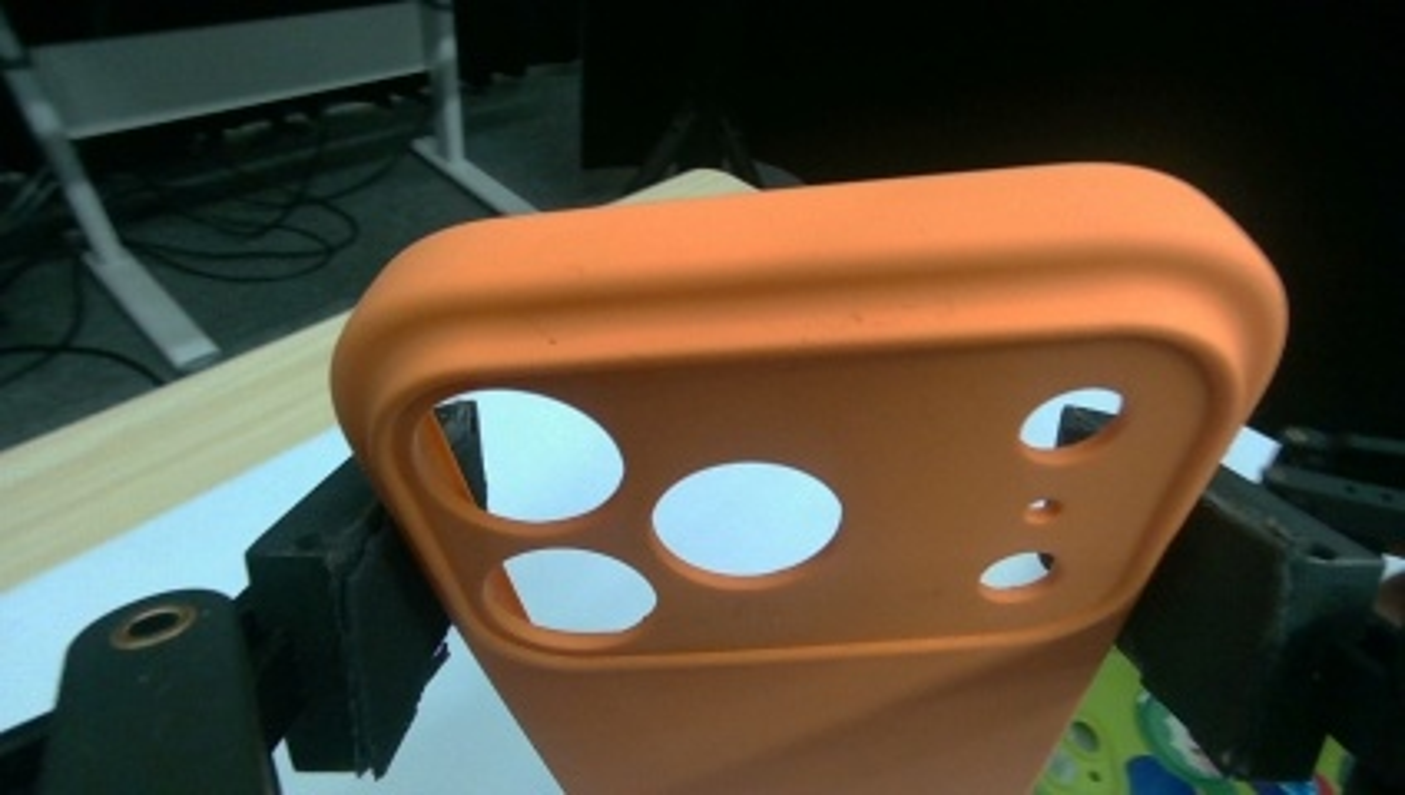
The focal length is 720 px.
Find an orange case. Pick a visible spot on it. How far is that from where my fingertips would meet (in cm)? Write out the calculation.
Where the fingertips would meet: pixel (763, 445), depth: about 11.4 cm
Orange case: pixel (836, 332), depth: about 5.2 cm
Forward = object depth - fingertip depth = 5.2 - 11.4 = -6.2 cm
Right of the fingertips: about 0.0 cm
Down from the fingertips: about -1.2 cm
Total distance = sqrt(forward^2 + right^2 + down^2) = sqrt((-6.2)^2 + 0.0^2 + (-1.2)^2) = 6.3 cm
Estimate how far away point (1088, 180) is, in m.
0.055
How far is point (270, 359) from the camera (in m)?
0.399
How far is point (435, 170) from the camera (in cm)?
179.1
